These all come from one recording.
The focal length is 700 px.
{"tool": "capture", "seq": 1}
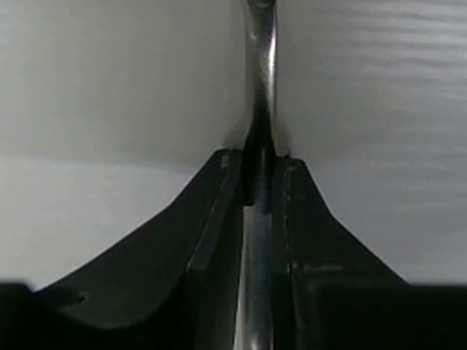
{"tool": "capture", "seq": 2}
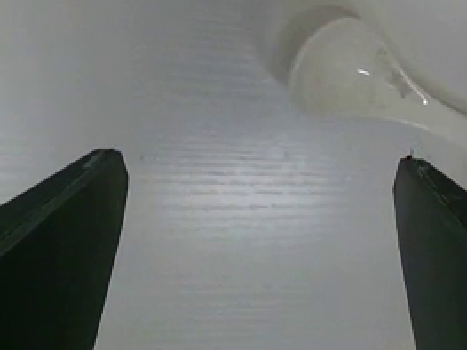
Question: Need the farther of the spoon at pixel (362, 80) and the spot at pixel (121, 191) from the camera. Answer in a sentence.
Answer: My answer is the spoon at pixel (362, 80).

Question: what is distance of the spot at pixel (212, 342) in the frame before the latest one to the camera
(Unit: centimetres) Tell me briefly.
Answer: Around 10.2 centimetres.

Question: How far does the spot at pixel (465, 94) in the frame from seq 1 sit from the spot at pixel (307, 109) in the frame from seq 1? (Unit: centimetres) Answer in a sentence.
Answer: The distance is about 3.3 centimetres.

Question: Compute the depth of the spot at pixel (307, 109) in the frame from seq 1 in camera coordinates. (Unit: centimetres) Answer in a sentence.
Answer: It's roughly 14.4 centimetres from the lens.

